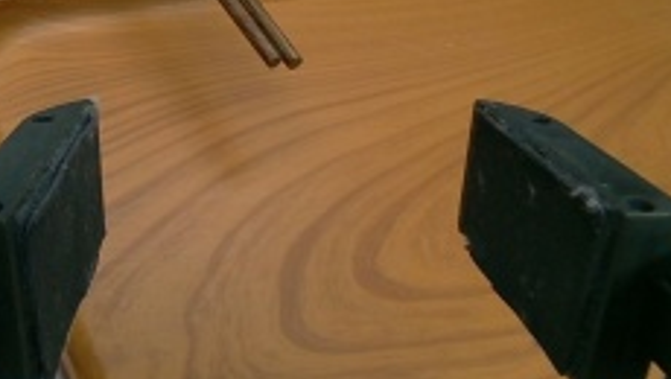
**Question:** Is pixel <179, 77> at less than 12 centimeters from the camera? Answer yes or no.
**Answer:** no

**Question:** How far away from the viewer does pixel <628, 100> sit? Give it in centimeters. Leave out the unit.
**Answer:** 27.4

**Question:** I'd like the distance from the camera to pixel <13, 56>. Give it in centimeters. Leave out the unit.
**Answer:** 17.0

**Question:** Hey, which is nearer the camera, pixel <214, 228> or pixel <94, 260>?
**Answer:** pixel <94, 260>

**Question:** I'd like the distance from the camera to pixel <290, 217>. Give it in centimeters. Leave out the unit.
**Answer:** 17.5

